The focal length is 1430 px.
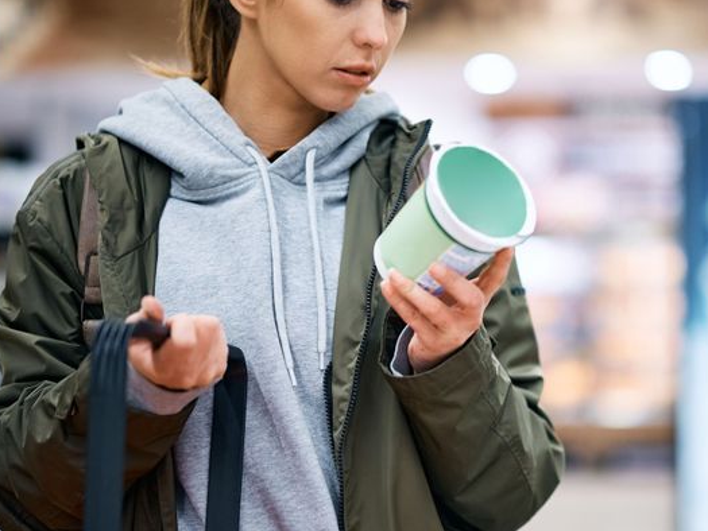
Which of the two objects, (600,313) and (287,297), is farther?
(600,313)

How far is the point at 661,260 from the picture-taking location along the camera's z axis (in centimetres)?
1265

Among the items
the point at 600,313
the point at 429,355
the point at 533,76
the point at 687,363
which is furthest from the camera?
the point at 600,313

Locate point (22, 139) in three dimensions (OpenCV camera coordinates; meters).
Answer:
(-3.02, -1.15, 13.25)

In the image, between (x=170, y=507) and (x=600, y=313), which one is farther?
(x=600, y=313)

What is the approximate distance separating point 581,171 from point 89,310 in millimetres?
11778

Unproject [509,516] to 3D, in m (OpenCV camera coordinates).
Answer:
(0.17, 0.27, 1.53)

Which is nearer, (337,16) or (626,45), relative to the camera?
(337,16)

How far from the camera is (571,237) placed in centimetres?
1296

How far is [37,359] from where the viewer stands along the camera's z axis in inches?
59.6

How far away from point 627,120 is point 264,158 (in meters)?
11.8

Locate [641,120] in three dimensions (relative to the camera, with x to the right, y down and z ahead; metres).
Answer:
(2.64, -1.33, 12.99)

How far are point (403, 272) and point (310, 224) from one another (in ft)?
0.78

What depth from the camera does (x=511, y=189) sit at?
4.37 ft

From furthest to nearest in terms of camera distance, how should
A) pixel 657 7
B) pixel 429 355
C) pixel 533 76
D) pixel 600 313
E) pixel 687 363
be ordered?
1. pixel 600 313
2. pixel 533 76
3. pixel 657 7
4. pixel 687 363
5. pixel 429 355

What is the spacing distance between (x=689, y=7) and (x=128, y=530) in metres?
7.78

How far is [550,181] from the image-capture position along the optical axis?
13099 millimetres

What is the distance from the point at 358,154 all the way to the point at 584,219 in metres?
11.5

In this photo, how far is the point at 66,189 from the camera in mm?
1547

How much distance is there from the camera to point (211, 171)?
1.57 meters

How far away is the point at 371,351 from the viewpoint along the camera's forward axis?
1.52 m

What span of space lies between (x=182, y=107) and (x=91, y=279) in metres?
0.23

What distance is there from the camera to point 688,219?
7.52m
